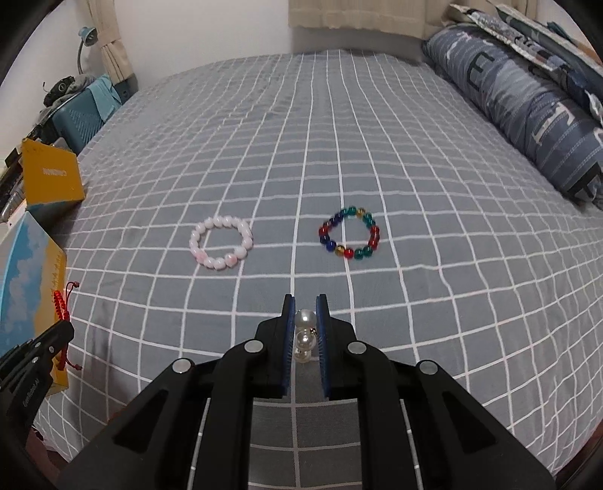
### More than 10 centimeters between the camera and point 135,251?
yes

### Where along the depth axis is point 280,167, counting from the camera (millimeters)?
318 millimeters

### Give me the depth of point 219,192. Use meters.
0.291 meters

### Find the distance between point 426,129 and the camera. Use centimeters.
41.3 centimeters

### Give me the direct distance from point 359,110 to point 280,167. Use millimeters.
297 millimeters

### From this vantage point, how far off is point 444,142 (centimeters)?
37.9 centimeters

